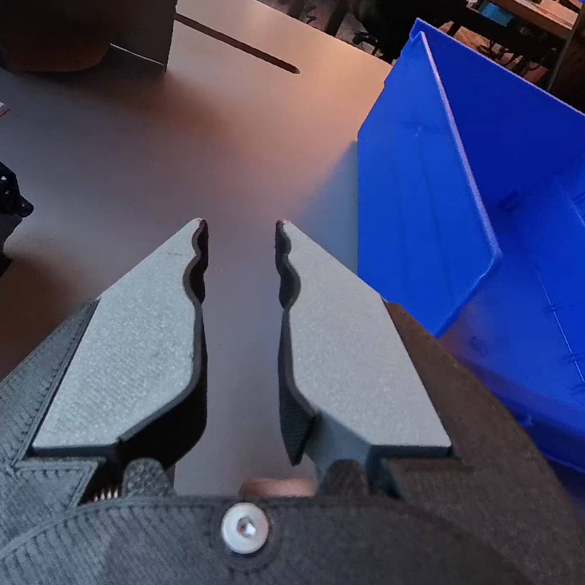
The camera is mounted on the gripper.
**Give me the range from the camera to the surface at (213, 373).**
about 18.3 centimetres

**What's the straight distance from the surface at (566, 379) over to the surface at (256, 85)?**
about 34.8 centimetres

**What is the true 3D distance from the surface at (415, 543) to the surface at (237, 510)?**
about 2.3 centimetres

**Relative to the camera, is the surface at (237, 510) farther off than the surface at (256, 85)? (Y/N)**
N

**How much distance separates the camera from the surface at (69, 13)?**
about 23.0 centimetres

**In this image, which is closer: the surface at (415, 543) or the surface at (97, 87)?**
the surface at (415, 543)

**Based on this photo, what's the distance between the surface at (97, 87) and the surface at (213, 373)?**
about 23.0 centimetres

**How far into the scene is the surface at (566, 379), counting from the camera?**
about 30.7 centimetres

